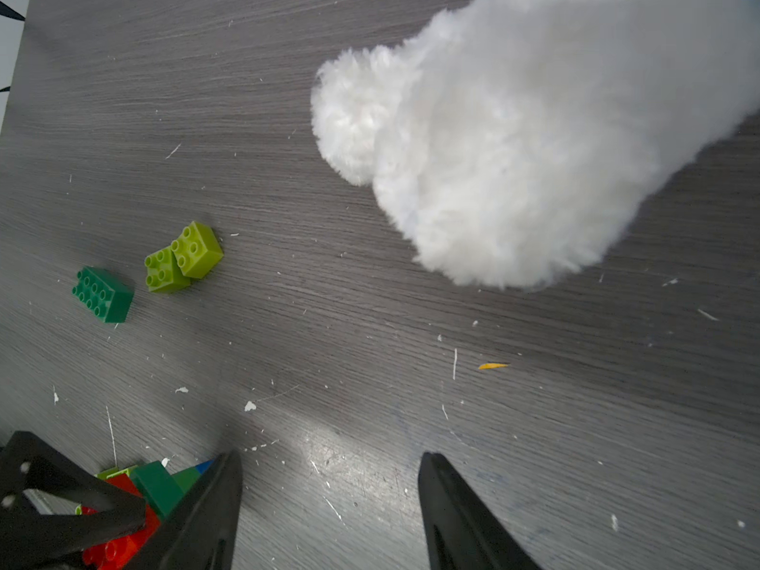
**Would moving the gripper right in the camera's view bring it closer to the unfinished carrot located at <156, 484>?**
no

**Using a camera frame where z increases straight out from the lens, is the z value of the unfinished carrot located at <156, 484> smaller than that of the dark green brick located at <103, 294>?**
yes

**If the dark green brick located at <103, 294> had to be moved to sit on the centre marker, should it go right or left?**
right

**If only the gripper can be moved, which way, left or right, should it go in the camera image to line up with the dark green brick located at <103, 294>?**
left

